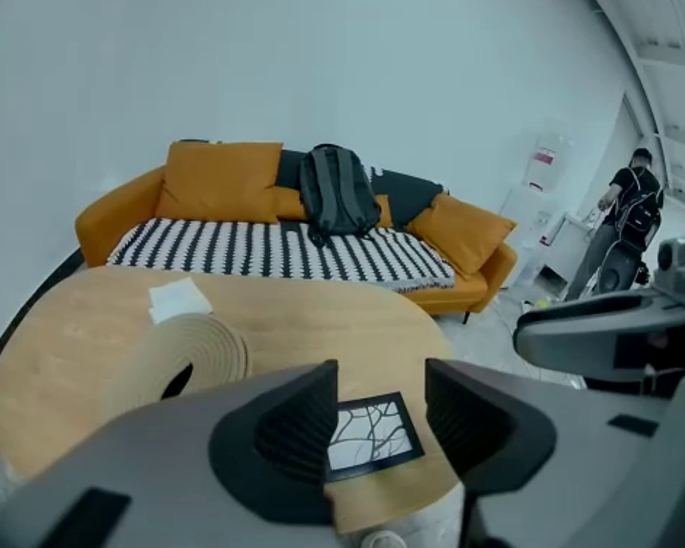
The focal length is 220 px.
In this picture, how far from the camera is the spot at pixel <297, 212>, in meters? 0.966 meters
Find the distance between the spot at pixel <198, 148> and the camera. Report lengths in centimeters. 80.9 centimeters
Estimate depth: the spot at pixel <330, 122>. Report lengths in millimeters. 953 millimeters
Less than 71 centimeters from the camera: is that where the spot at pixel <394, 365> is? yes
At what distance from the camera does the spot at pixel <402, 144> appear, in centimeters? 105.3 centimeters
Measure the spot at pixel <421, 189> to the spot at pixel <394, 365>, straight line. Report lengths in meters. 1.073 meters
